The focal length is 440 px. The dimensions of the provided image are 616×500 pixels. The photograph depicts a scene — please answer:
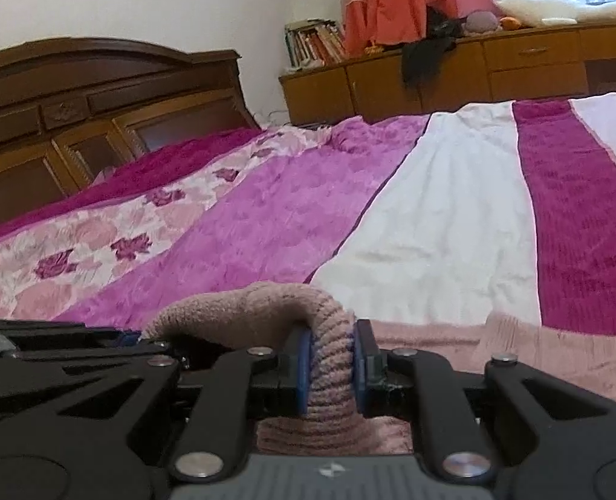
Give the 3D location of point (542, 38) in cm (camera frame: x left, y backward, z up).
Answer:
(-119.1, -189.8, 107.4)

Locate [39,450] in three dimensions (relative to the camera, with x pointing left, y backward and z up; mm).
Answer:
(41, -55, -31)

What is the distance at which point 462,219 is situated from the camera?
640 mm

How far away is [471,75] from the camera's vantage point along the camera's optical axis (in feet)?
6.937

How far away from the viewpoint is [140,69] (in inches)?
60.57

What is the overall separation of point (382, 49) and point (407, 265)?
2120 mm

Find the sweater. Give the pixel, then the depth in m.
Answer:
(596, 360), 0.310 m

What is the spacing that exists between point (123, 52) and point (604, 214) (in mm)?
1582

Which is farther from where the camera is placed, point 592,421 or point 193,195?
point 193,195

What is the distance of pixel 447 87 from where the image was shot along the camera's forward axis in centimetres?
218.8

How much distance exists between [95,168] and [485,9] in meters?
2.300

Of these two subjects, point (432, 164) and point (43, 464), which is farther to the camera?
point (432, 164)

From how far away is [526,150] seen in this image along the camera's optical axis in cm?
85.2

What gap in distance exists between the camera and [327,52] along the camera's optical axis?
8.496 ft

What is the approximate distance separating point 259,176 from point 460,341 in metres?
0.793

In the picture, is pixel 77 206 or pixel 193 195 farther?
pixel 193 195

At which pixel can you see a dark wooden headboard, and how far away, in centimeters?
(34,119), 114.4 centimeters

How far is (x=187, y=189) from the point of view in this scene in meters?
1.118

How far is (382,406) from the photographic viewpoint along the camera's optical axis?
0.311 feet
